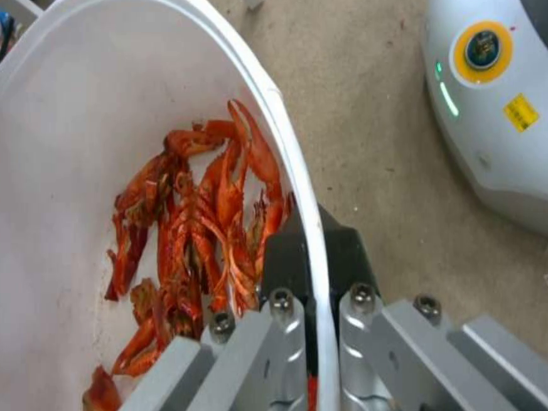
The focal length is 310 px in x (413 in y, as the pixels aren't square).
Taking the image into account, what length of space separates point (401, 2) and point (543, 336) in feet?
2.181

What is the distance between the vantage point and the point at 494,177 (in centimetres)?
52.4

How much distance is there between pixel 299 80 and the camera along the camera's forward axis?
905 millimetres

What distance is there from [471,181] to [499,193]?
0.237 ft

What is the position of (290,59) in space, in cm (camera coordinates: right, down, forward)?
(5.0, -33.0, 92.8)

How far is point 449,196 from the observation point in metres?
0.698

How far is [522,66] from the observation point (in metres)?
0.460

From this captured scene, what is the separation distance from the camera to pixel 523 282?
0.621 meters

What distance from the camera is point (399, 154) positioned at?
0.756 meters

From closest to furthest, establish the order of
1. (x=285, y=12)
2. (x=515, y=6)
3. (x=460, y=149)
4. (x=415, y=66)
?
(x=515, y=6) → (x=460, y=149) → (x=415, y=66) → (x=285, y=12)

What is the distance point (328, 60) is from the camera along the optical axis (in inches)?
34.40

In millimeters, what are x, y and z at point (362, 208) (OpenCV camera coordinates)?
(225, 7, 780)

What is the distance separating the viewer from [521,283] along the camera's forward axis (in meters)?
0.623

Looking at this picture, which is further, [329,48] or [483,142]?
[329,48]

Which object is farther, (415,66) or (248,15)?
(248,15)

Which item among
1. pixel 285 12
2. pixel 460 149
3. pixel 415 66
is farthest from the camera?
pixel 285 12

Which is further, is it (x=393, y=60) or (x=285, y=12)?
(x=285, y=12)

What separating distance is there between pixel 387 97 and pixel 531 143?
37.0 centimetres

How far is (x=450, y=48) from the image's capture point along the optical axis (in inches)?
20.42

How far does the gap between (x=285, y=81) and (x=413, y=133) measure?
384 mm

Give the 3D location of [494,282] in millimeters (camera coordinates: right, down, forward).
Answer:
(469, 122, 643)

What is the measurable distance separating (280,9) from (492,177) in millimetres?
712

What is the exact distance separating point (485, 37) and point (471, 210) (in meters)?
0.307
